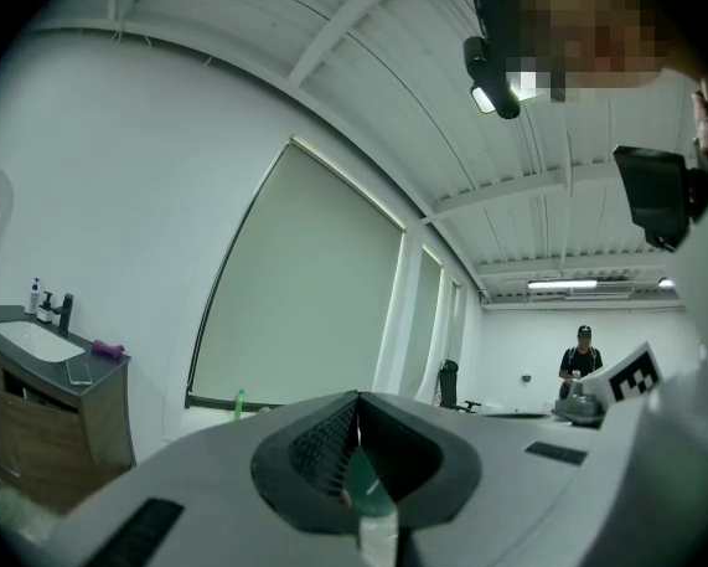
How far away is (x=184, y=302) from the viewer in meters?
0.768

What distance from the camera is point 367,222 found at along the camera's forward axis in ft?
6.178

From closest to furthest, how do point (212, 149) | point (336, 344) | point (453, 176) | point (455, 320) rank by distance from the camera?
point (212, 149)
point (336, 344)
point (453, 176)
point (455, 320)

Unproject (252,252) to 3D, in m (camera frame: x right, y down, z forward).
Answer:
(-0.678, -0.215, 1.173)

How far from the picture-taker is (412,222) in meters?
2.184

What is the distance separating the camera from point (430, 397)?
7.419 ft

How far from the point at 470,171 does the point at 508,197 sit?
471 mm

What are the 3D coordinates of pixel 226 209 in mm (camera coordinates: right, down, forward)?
(-735, -441, 943)

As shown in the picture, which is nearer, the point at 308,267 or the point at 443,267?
the point at 308,267

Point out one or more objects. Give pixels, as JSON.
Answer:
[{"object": "person", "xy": [582, 357]}]

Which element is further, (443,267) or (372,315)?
(443,267)

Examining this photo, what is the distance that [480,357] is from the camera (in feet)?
11.633

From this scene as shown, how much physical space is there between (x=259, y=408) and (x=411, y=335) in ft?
5.837

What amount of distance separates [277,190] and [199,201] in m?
0.595

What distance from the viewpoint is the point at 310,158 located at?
4.934 ft

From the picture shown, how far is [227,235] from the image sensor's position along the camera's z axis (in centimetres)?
94.7

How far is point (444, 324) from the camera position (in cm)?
261.1

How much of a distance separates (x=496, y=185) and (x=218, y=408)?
10.321ft
